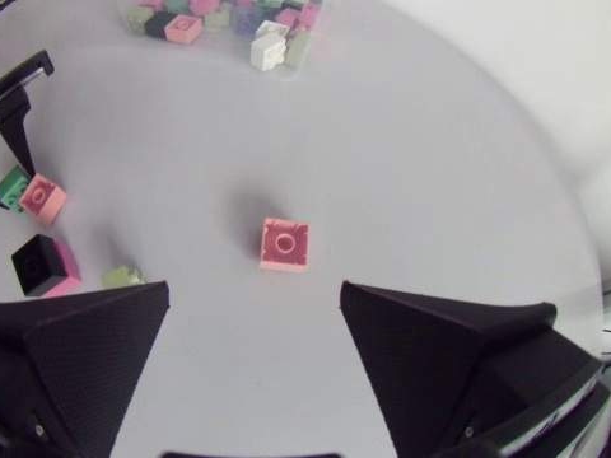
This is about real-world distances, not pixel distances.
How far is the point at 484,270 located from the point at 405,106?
0.203 m

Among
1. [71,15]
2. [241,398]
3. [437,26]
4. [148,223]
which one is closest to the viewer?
[241,398]

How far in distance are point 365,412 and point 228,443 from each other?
0.104 meters

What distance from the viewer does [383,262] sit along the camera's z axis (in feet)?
0.765

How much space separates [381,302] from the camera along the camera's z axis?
0.082 m

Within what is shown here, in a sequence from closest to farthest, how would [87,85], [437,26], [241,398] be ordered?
[241,398], [87,85], [437,26]

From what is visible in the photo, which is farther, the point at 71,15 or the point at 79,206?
the point at 71,15

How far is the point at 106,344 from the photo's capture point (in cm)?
5.5

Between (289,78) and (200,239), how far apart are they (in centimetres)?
19.5

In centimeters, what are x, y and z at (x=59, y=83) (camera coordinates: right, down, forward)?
(-27.7, -16.9, 21.1)

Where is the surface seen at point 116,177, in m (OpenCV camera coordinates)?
(-0.154, -0.042, 0.199)

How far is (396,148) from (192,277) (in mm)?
226

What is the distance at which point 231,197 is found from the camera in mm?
218

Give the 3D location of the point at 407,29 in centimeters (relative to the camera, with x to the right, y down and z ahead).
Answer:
(19.6, -33.9, 39.8)

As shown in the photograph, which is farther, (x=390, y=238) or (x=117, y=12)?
(x=117, y=12)

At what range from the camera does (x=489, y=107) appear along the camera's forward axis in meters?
0.375

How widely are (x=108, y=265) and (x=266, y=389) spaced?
14.7 cm

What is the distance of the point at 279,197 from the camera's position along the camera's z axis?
229 millimetres

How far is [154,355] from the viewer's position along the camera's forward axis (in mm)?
167

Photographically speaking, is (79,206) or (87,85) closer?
(79,206)

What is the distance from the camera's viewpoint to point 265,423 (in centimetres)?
17.1

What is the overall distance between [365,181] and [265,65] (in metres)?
0.157

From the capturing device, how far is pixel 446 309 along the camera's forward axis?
61 mm
